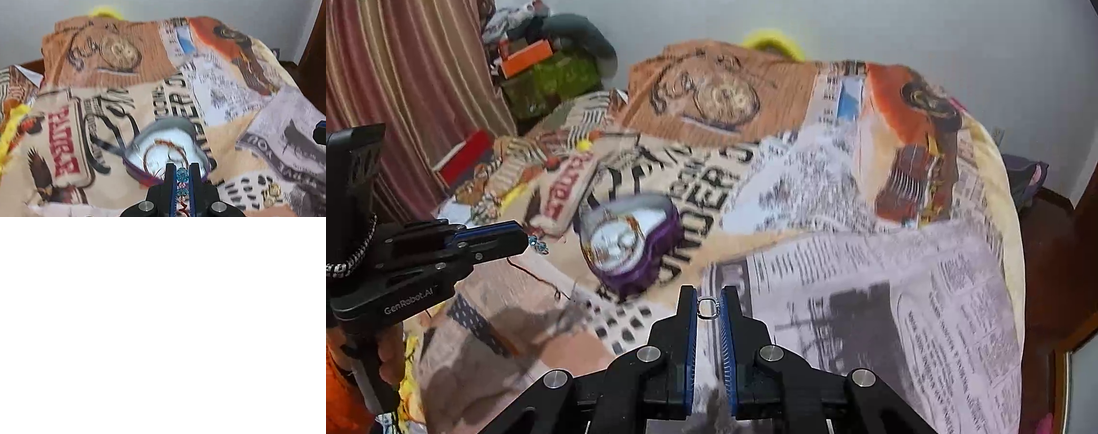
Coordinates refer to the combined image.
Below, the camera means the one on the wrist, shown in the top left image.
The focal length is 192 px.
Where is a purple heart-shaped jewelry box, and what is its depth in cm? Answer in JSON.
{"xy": [165, 149], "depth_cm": 23.8}
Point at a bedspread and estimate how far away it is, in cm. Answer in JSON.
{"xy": [276, 123], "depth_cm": 28.7}
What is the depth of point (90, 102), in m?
0.31
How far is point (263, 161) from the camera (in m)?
0.23
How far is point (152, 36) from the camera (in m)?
0.65
